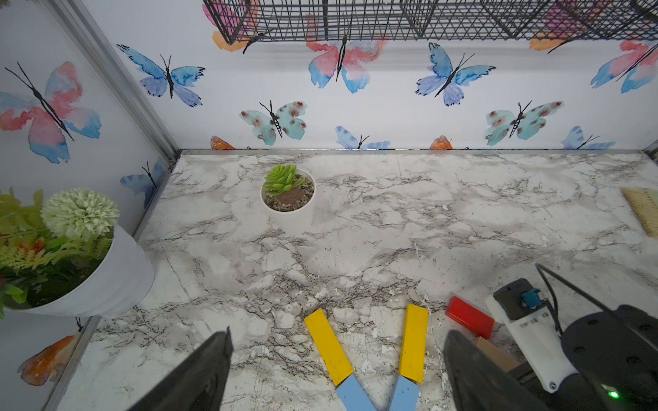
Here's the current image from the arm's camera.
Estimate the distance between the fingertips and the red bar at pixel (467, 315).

Estimated at 336 mm.

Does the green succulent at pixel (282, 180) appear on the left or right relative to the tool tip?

For the green succulent at pixel (282, 180), it's left.

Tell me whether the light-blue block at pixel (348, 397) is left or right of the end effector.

Right.

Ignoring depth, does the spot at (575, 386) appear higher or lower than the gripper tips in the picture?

The spot at (575, 386) is lower in the picture.

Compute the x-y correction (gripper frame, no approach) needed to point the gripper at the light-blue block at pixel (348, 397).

The sideways and vertical offset from the gripper's axis to the light-blue block at pixel (348, 397) is 21 mm to the right and 247 mm down.

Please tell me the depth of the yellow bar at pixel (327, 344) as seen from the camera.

It's about 326 mm away.

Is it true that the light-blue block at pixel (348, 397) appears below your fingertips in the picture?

Yes.

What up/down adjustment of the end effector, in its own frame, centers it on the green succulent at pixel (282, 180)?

The TCP, moving up or down in gripper coordinates to center on the green succulent at pixel (282, 180), needs to go 37 mm down.

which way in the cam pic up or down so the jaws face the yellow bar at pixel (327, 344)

Head down to aim at the yellow bar at pixel (327, 344).

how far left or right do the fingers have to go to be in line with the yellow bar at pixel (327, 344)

Maybe 6 mm to the left.

